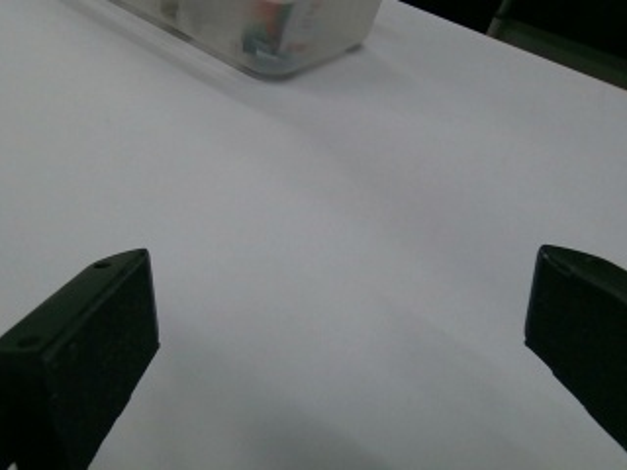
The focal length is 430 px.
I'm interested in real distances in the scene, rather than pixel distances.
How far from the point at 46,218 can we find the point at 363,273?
12.9 centimetres

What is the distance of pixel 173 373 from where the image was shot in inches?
5.21

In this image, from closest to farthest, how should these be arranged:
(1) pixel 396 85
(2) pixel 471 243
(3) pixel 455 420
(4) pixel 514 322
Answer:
(3) pixel 455 420
(4) pixel 514 322
(2) pixel 471 243
(1) pixel 396 85

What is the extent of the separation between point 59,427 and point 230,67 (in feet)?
0.848

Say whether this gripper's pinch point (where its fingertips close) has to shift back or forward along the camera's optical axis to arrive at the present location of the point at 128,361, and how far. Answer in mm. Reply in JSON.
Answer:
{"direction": "back", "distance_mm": 32}

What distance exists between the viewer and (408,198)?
21.7 centimetres

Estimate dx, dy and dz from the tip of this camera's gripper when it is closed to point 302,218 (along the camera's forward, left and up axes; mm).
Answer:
(80, 11, 14)

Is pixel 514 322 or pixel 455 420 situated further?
pixel 514 322

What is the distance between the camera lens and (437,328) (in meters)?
0.164

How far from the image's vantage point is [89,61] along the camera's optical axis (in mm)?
252

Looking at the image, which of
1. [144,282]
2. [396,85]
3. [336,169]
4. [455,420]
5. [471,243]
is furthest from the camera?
[396,85]

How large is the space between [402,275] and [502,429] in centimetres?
6.6

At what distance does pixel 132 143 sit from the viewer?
20.7 centimetres

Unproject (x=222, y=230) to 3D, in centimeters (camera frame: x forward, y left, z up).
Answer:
(17.8, 3.8, 0.2)

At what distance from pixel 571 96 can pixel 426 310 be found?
0.289 m

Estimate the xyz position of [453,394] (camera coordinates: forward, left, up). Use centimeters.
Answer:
(14.6, -4.8, -5.5)

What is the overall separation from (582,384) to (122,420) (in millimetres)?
115

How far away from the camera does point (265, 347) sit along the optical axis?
0.145m

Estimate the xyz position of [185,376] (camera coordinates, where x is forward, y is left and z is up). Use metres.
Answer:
(0.132, 0.040, -0.045)

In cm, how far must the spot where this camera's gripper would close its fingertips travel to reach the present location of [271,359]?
5.0

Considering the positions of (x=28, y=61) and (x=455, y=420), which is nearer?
(x=455, y=420)

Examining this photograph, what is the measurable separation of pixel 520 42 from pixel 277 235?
1705mm

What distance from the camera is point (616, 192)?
0.853ft

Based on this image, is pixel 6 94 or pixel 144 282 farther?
pixel 6 94

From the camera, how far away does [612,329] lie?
73mm

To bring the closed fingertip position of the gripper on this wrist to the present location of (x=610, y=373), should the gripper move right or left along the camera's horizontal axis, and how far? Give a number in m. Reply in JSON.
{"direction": "right", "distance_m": 0.044}

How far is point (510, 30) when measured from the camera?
1535 millimetres
